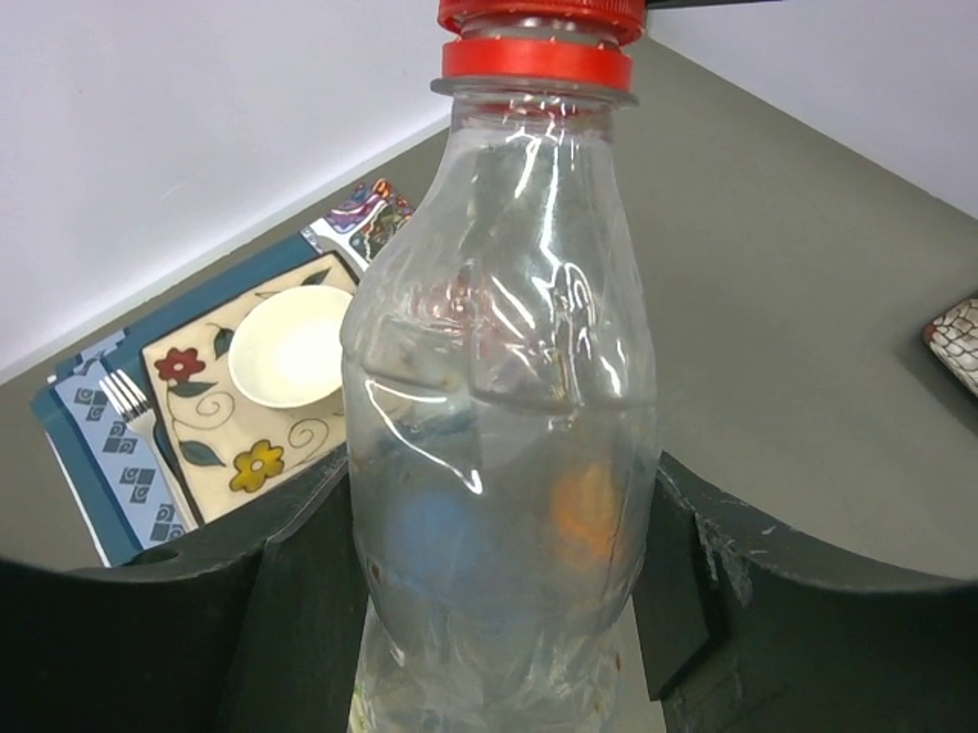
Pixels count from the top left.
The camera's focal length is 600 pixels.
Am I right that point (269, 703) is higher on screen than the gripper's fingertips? No.
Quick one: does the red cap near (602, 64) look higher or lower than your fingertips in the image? The red cap near (602, 64) is higher in the image.
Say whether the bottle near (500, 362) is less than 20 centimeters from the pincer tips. yes
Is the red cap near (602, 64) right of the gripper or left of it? I'd say right.
